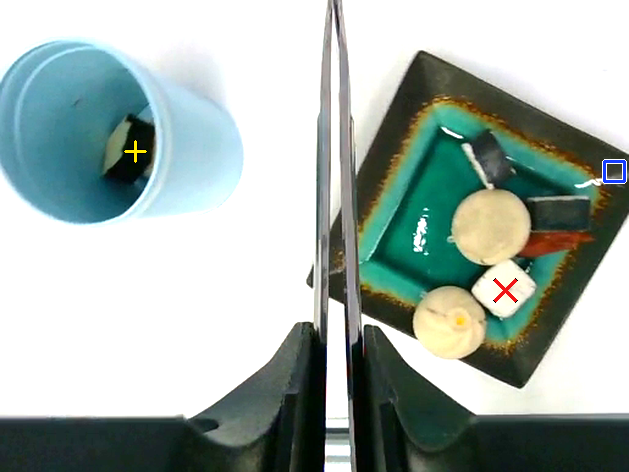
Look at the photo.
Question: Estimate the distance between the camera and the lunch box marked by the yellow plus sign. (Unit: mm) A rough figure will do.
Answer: 366

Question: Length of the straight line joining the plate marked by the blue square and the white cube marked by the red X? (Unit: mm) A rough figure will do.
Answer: 125

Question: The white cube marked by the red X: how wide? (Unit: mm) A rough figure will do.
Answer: 41

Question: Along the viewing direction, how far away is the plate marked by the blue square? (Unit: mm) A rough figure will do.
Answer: 370

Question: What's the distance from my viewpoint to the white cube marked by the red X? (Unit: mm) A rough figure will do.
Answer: 381

